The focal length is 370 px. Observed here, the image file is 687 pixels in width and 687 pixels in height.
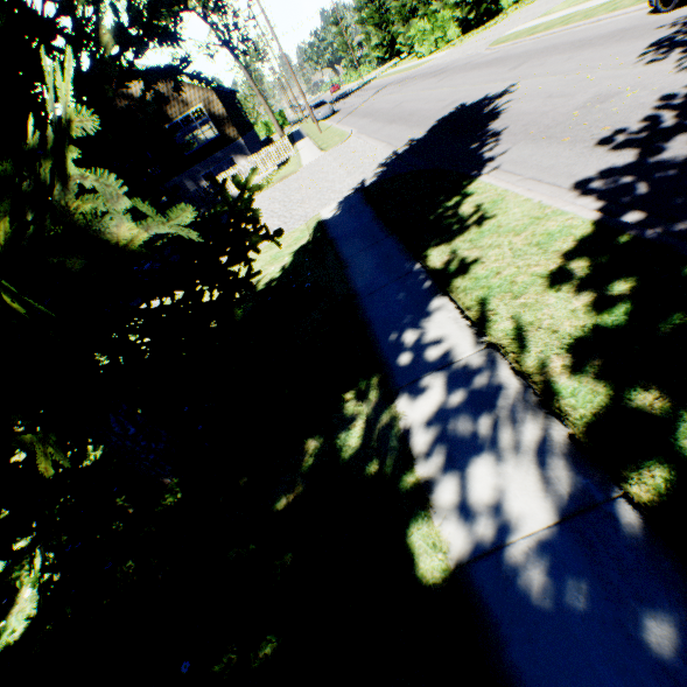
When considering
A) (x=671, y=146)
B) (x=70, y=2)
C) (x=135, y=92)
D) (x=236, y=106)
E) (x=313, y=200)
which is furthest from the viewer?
(x=236, y=106)

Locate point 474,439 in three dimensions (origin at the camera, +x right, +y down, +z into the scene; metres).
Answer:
(1.09, 0.79, 3.06)

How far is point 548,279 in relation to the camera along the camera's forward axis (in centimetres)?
406

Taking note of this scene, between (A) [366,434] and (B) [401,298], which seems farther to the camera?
(B) [401,298]

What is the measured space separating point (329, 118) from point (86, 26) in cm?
3983

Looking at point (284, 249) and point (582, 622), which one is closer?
point (582, 622)

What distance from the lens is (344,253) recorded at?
24.7ft

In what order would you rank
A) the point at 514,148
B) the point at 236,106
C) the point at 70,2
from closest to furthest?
the point at 70,2, the point at 514,148, the point at 236,106

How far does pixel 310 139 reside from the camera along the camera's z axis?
92.8 feet

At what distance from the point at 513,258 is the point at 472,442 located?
2.73 metres

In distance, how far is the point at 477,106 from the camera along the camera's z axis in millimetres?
11915

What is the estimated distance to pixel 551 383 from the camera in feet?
10.1

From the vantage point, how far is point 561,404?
291cm

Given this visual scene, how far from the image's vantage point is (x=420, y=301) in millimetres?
4945

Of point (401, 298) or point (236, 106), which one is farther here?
point (236, 106)

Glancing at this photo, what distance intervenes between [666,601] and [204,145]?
3148 cm

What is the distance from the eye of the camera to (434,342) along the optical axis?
13.8 ft

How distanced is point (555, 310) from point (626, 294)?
0.60 metres

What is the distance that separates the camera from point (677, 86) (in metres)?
6.32

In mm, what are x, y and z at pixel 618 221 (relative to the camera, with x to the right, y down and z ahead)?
(3222, -1429, 4228)

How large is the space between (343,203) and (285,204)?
4.99m

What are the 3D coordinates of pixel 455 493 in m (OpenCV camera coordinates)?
(0.85, 1.14, 2.80)

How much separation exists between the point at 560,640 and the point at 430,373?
2.30m
